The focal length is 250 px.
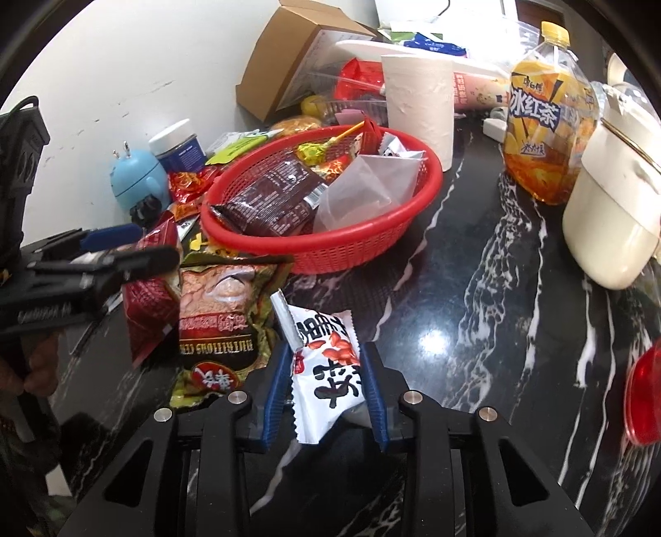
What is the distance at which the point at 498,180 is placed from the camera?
0.218m

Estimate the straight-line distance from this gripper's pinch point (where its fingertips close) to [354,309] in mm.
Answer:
40

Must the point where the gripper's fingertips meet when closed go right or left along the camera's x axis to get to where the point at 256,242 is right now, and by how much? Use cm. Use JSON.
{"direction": "left", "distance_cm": 3.6}

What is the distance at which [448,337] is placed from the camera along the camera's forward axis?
135 millimetres

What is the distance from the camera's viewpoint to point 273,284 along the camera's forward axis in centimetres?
13.1

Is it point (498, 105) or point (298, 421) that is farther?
point (498, 105)

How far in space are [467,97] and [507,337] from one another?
442 mm

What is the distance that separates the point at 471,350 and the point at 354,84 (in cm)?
39.9

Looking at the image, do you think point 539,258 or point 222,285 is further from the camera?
point 539,258

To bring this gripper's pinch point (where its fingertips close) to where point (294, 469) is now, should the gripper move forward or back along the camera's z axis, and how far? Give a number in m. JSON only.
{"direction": "back", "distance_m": 0.023}

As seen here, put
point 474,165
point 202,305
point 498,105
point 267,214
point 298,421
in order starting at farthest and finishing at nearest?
point 498,105 > point 474,165 > point 267,214 > point 202,305 > point 298,421

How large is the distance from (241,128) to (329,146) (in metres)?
0.349

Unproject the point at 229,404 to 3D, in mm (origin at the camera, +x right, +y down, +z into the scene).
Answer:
(-31, 39, 71)

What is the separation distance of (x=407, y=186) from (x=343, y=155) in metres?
0.112

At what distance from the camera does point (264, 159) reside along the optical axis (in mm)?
222

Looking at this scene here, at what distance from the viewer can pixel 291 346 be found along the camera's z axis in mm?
109

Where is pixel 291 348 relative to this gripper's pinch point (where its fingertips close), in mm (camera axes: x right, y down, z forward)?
(-16, -7, -20)

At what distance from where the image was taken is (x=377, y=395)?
3.04 inches

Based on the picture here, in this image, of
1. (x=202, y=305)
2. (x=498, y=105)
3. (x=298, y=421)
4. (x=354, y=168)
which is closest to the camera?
(x=298, y=421)

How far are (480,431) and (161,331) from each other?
0.627ft

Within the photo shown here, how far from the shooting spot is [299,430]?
8.9 cm

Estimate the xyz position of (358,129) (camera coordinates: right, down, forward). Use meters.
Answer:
(0.031, -0.143, 0.207)

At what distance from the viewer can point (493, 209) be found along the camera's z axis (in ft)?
0.629

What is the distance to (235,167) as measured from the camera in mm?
207

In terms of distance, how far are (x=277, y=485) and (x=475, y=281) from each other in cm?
17.5

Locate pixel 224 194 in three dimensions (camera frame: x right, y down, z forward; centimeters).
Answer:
(-8.6, -7.5, 19.6)

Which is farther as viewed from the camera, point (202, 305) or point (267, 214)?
point (267, 214)
